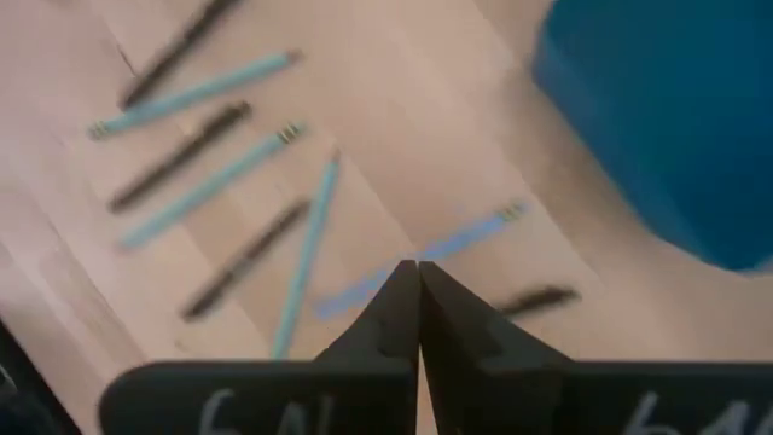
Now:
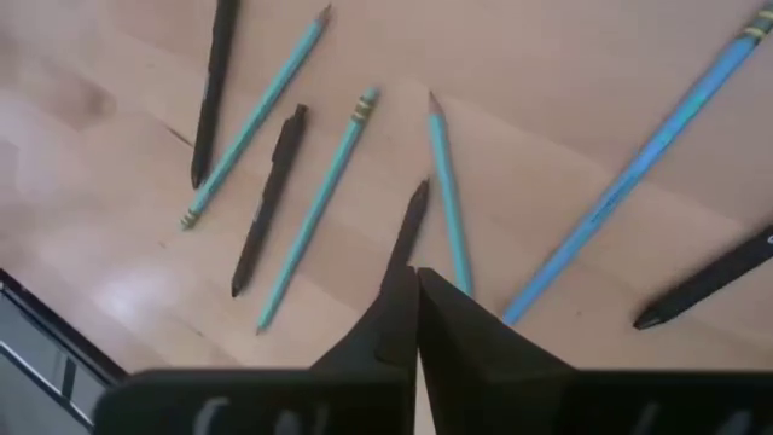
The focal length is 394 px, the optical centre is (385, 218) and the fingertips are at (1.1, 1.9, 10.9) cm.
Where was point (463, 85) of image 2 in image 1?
[359, 153]
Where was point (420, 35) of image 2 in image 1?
[349, 108]
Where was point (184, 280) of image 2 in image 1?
[63, 177]
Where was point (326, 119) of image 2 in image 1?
[259, 121]
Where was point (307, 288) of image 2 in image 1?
[180, 234]
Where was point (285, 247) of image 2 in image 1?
[177, 194]
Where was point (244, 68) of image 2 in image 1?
[214, 48]
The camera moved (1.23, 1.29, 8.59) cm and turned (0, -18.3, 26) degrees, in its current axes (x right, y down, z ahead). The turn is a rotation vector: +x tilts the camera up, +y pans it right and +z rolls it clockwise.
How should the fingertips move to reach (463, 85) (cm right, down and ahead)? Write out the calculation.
In image 1: (359, 153)
Lens distortion: small
With the camera's turn undone = (359, 153) rotated by (0, 18.3, -26) degrees = (456, 142)
Parallax in y = 142 − 85 = 57 px
Pixels from centre = 142 − 218 = -76 px
Depth = (focal length × move down − pixels from centre × move ahead) ÷ parallax = (394 × 1.29 − (-76) × 8.59) ÷ 57 = (508.26 − (-652.84)) ÷ 57 = 1161.1 ÷ 57 = 20.4 cm
Right of the camera = (x − centre x) × depth ÷ focal length = (463 − 385) × 20.4 ÷ 394 = 4.0 cm
Down from the camera = (y − centre y) × depth ÷ focal length = (85 − 218) × 20.4 ÷ 394 = -6.9 cm
From the fingertips = (right, down, depth) − fingertips = (4.0, -6.9, 20.4) − (1.1, 1.9, 10.9) = (2.9, -8.8, 9.5) cm
Between the fingers? no
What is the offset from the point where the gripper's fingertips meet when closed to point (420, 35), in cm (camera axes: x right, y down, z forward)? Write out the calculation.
In image 1: (349, 108)
Lens distortion: small
With the camera's turn undone = (349, 108) rotated by (0, 18.3, -26) degrees = (427, 106)
Parallax in y = 106 − 35 = 71 px
Pixels from centre = 106 − 218 = -112 px
Depth = (focal length × move down − pixels from centre × move ahead) ÷ parallax = (394 × 1.29 − (-112) × 8.59) ÷ 71 = (508.26 − (-962.08)) ÷ 71 = 1470.34 ÷ 71 = 20.7 cm
Right of the camera = (x − centre x) × depth ÷ focal length = (420 − 385) × 20.7 ÷ 394 = 1.8 cm
Down from the camera = (y − centre y) × depth ÷ focal length = (35 − 218) × 20.7 ÷ 394 = -9.6 cm
From the fingertips = (right, down, depth) − fingertips = (1.8, -9.6, 20.7) − (1.1, 1.9, 10.9) = (0.7, -11.5, 9.8) cm
Between the fingers? no
